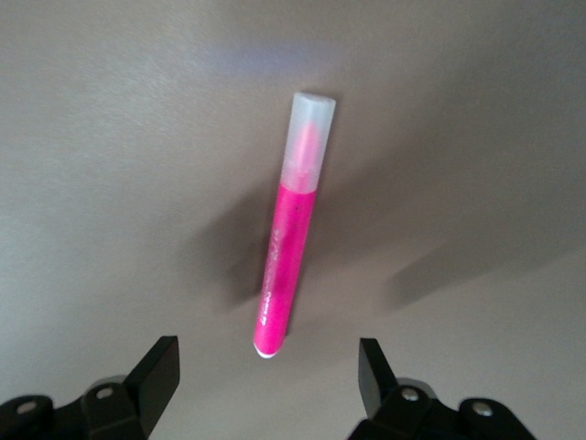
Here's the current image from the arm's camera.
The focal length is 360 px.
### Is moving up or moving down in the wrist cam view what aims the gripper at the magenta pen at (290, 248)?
up

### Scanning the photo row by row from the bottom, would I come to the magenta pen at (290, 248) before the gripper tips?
no

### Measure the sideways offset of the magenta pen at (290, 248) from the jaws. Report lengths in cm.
0.9 centimetres right

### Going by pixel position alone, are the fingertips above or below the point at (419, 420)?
above

